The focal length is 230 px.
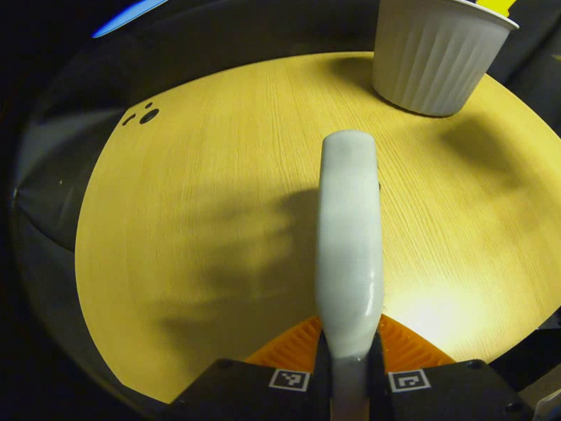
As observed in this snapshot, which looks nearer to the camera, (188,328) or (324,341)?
(324,341)

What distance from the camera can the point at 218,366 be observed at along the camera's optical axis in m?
0.08

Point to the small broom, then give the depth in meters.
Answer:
(349, 236), 0.109 meters

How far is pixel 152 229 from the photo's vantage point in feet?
0.94

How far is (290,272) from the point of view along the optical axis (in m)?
0.23

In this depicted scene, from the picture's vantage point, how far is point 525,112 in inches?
10.84

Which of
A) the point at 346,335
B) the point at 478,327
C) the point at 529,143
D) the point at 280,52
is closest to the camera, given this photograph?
the point at 346,335

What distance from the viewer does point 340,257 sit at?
0.350 feet

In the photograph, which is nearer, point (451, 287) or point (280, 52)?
point (451, 287)

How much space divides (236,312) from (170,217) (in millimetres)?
163

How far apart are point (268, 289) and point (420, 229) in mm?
185

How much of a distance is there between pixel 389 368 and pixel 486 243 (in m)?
0.24

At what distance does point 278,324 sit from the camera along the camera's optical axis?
8.07 inches

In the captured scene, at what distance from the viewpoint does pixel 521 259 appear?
163 mm

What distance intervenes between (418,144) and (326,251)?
27.2cm

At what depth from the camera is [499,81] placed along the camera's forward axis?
394 millimetres

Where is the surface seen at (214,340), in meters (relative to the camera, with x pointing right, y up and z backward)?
(-0.085, -0.157, -0.207)

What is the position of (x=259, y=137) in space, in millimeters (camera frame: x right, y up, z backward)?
(-36, 122, -324)
